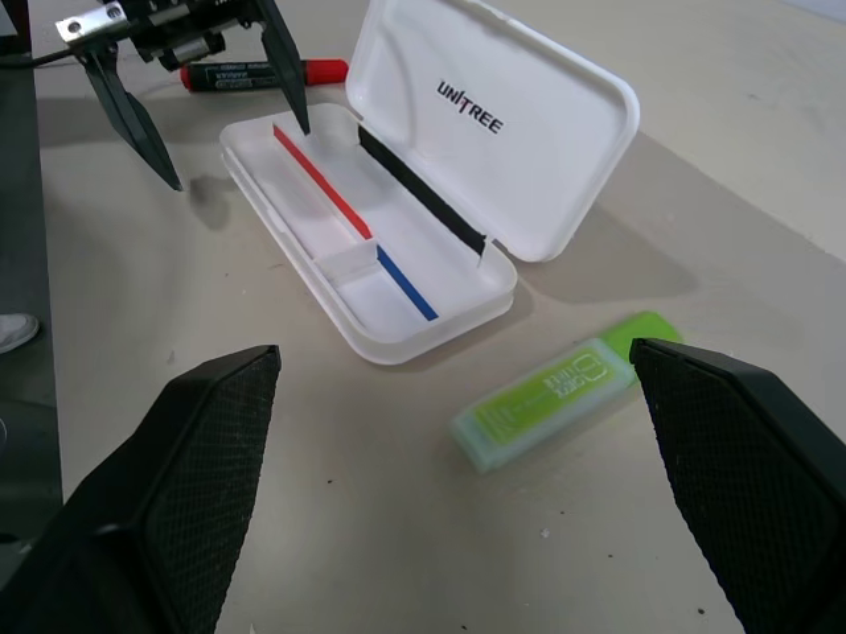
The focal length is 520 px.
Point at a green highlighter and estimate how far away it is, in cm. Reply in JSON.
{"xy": [533, 408], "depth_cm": 19.8}
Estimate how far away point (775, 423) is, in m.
0.066
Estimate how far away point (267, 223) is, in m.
0.281
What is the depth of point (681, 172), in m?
0.341
